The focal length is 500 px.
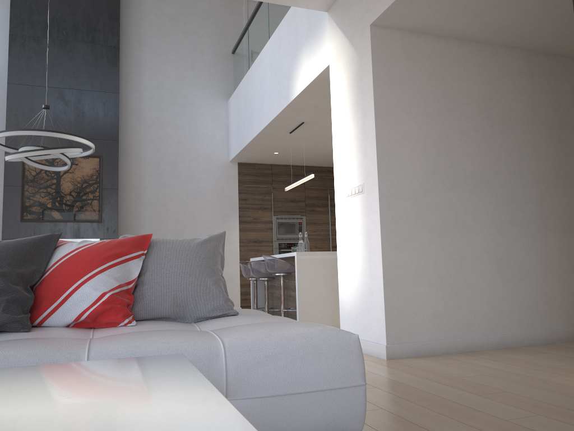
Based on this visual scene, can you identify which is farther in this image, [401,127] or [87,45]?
[87,45]

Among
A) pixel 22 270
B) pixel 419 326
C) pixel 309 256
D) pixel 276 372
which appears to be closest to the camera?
pixel 276 372

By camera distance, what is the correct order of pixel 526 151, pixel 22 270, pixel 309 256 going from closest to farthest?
pixel 22 270 → pixel 526 151 → pixel 309 256

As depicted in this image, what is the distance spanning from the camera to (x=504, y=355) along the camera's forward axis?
139 inches

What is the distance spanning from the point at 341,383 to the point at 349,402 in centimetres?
7

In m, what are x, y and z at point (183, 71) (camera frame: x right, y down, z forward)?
(-1.71, -2.38, 8.23)

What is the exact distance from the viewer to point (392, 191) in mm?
3705

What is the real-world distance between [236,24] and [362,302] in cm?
639

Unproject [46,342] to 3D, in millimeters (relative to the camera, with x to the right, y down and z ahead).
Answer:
(-766, 404, 1581)

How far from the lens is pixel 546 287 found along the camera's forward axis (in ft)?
13.4

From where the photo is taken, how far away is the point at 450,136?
3.95 meters

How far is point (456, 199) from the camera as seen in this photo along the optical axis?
389 cm

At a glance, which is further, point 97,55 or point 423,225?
point 97,55

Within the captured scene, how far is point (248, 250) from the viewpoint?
8.24 metres

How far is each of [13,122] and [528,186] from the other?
6.60 m

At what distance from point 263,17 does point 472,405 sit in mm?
5927

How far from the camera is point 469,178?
156 inches

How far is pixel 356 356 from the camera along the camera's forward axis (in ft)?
5.72

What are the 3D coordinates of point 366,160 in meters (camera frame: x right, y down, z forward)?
(0.62, -0.42, 3.84)

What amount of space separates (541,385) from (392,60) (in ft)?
8.15

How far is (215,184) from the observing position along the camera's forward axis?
818cm

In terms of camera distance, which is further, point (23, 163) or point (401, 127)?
point (23, 163)

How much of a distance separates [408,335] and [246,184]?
204 inches
